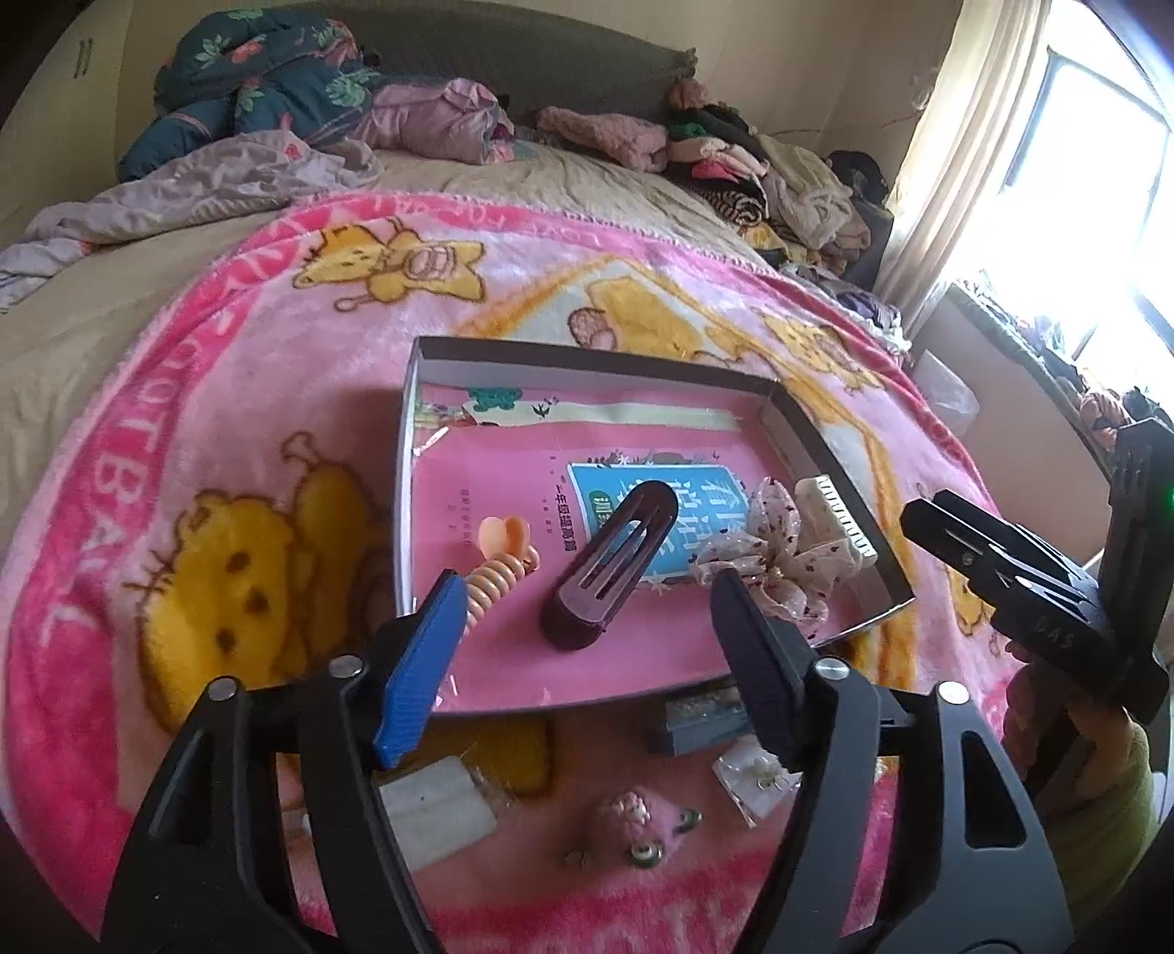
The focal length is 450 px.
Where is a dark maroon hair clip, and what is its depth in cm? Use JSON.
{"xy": [613, 562], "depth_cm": 22.8}
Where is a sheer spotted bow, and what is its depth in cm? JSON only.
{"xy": [764, 558], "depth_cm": 24.0}
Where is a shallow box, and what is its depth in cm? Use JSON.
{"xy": [588, 368], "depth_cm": 32.1}
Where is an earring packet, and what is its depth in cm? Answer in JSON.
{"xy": [756, 778], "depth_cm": 16.9}
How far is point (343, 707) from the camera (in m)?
0.06
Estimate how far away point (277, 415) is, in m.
0.23
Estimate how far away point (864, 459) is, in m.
0.41
